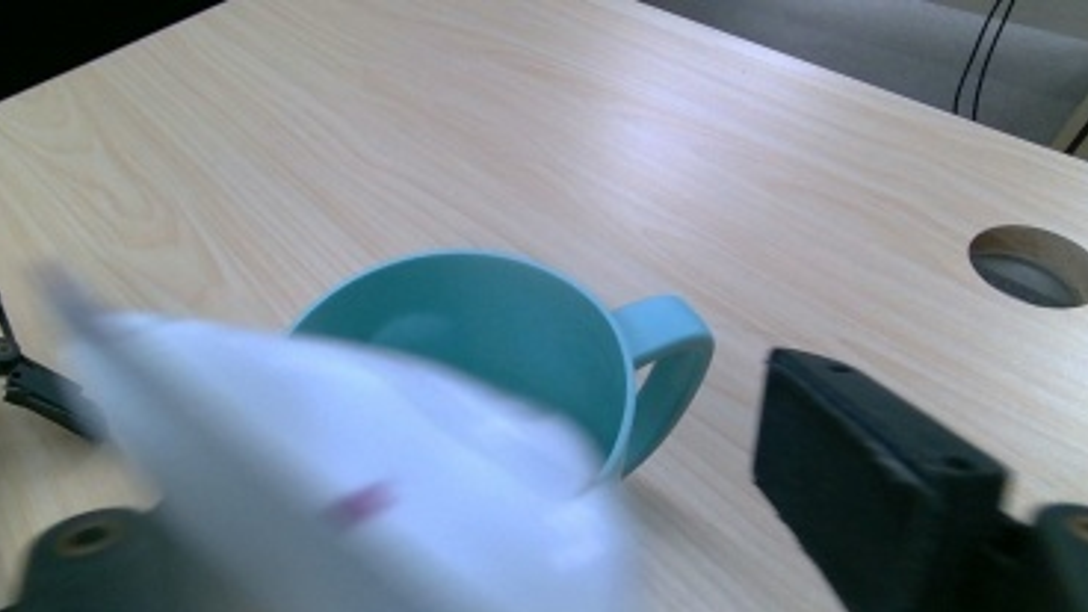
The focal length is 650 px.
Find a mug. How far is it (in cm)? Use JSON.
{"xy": [477, 311], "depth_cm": 18.4}
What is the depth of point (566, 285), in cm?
16.3
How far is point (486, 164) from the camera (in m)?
0.35
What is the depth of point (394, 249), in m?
0.32
